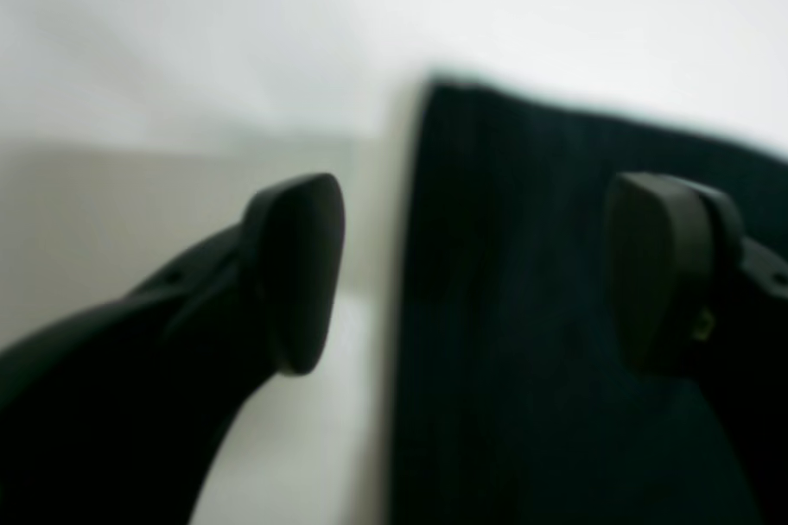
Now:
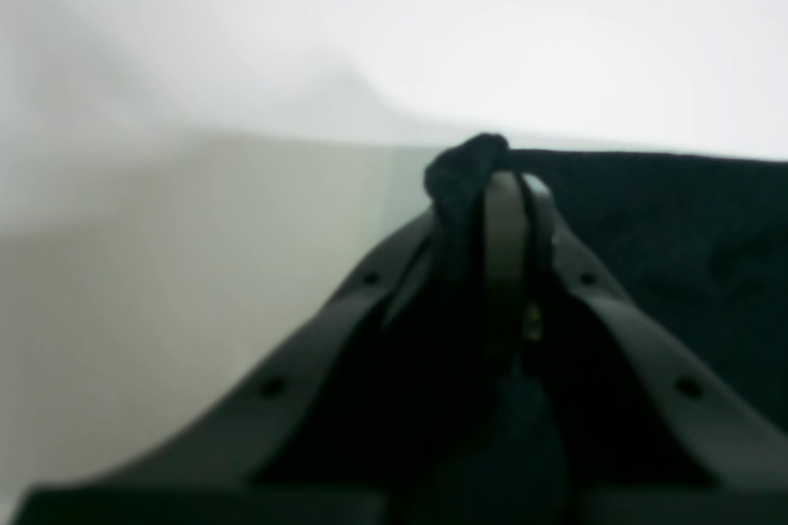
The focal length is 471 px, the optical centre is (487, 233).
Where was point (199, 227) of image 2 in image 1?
[280, 134]
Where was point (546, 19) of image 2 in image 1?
out of view
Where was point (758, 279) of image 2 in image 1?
out of view
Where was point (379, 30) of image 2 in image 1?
out of view
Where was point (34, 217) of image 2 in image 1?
[93, 92]
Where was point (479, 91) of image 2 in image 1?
[587, 38]
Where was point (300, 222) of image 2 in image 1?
[390, 146]
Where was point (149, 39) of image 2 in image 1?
out of view
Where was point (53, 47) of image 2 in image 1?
out of view
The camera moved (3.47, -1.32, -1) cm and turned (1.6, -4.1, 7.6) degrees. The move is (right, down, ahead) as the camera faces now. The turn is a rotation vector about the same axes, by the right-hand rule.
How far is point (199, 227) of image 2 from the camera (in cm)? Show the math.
In image 1: (280, 134)
Lens distortion: small
Without the rotation = (280, 134) rotated by (-1.6, 4.1, -7.6) degrees = (310, 175)
Disparity in x = 310 − 199 = 111 px
Pixels from centre = 310 − 487 = -177 px
Depth = (focal length × move right − pixels from centre × move ahead) / disparity = (471 × 3.47 − (-177) × (-1)) / 111 = (1634.37 − 177) / 111 = 1457.37 / 111 = 13.1 cm
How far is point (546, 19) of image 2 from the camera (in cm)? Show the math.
In image 1: out of view, so can't triangulate
Depth by eye ≈ 15.5 cm
